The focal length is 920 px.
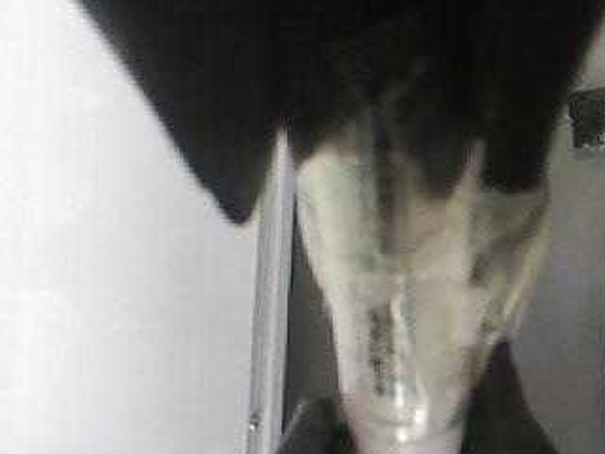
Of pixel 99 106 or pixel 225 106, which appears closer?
pixel 225 106

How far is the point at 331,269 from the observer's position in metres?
0.092

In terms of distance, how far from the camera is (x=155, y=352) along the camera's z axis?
365 mm

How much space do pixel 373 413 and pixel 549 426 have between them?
997mm

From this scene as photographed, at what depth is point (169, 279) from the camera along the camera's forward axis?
36.9cm

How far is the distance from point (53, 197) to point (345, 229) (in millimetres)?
264

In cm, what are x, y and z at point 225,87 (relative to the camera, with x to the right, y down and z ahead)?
(-0.5, -1.0, 6.9)

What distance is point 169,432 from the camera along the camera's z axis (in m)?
0.370

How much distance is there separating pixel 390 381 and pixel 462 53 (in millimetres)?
39

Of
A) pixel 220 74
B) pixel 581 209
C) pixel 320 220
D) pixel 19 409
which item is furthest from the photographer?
pixel 581 209

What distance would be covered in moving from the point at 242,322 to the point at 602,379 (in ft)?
2.401

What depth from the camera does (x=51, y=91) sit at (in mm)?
335

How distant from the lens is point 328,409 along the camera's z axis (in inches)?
4.44

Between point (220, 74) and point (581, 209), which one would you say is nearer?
point (220, 74)

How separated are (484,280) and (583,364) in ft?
3.238

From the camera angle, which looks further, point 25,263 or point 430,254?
point 25,263

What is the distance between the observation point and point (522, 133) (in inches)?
2.80

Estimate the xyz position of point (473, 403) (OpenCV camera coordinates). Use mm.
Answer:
(20, 21, 106)

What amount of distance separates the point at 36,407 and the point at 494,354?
0.833ft

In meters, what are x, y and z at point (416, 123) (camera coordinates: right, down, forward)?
(0.010, -0.009, 0.079)

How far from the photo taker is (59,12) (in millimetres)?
337

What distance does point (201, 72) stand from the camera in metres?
0.066

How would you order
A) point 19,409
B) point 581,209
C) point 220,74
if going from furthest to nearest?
point 581,209
point 19,409
point 220,74
